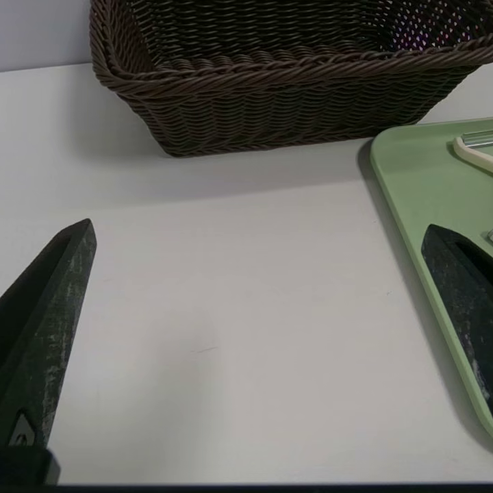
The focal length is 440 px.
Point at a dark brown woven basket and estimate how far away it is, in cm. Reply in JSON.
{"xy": [307, 75], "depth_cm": 28.8}
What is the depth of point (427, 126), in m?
0.375
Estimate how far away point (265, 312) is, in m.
0.295
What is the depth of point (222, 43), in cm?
44.9
